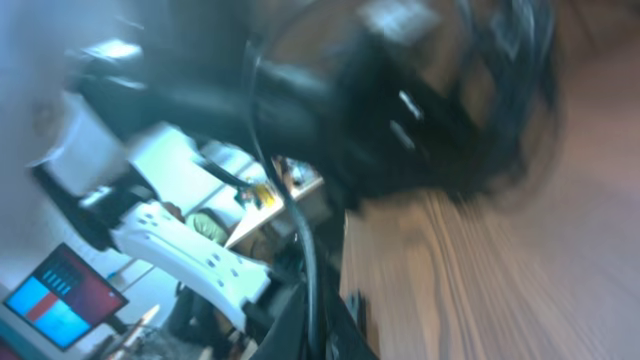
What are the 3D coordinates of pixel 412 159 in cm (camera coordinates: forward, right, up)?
(16.5, 4.9, 1.0)

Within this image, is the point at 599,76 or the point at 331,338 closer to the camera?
the point at 331,338

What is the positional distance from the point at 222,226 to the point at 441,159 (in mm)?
2534

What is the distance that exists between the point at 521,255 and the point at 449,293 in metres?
0.10

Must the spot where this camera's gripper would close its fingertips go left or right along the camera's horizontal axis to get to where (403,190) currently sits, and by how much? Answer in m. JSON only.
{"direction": "right", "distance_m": 0.047}

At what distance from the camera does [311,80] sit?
16.8 cm

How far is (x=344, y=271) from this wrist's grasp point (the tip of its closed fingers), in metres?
0.57

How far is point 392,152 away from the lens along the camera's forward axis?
16.6cm

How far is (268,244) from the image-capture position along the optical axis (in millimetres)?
2503

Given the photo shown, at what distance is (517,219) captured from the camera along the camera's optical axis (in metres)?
0.44

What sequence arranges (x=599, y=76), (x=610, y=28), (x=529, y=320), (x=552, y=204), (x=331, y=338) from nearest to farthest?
1. (x=331, y=338)
2. (x=529, y=320)
3. (x=552, y=204)
4. (x=599, y=76)
5. (x=610, y=28)

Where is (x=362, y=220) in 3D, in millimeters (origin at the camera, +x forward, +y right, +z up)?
(785, 111, -99)

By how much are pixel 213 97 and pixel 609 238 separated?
0.40 m

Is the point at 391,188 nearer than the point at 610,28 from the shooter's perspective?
Yes

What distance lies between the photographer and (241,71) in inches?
7.13

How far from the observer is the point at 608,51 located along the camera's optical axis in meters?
0.64

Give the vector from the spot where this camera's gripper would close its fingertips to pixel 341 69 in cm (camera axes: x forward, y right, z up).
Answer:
(6.7, 1.3, 9.0)

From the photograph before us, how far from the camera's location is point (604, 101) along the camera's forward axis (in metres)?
0.52

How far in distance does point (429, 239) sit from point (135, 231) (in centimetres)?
43.2

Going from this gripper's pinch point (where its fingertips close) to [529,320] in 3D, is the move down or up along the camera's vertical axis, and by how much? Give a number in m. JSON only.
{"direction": "down", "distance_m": 0.105}

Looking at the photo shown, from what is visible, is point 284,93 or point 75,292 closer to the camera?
point 284,93

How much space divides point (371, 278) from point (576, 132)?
401 mm

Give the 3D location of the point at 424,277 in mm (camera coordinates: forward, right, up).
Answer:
(472, 158, -143)

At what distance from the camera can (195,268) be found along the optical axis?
34.9 centimetres

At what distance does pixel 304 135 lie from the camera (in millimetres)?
173

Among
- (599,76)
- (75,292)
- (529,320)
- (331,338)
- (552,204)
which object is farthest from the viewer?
(75,292)

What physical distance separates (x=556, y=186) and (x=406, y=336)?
0.940 feet
